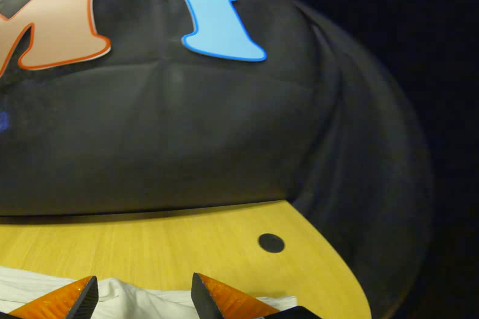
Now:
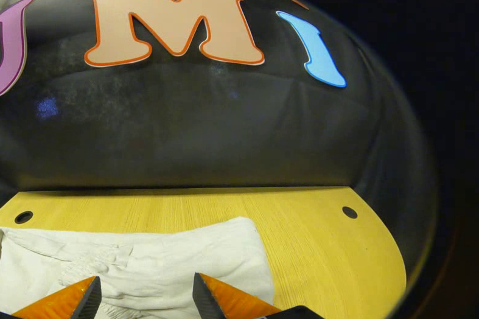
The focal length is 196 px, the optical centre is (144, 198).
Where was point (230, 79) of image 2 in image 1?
[58, 86]
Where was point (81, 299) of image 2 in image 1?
on the gripper
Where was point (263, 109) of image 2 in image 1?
[107, 109]
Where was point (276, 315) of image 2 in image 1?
on the gripper
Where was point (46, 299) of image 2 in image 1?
on the gripper
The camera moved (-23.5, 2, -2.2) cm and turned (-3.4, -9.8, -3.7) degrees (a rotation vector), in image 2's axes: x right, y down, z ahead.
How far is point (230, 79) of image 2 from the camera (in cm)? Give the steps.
Same point in image 1: (58, 86)
Lens distortion: too large to triangulate
Depth: about 26.9 cm
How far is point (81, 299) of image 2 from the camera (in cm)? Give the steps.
Same point in image 1: it moves with the camera, so can't triangulate
Depth: about 10.8 cm
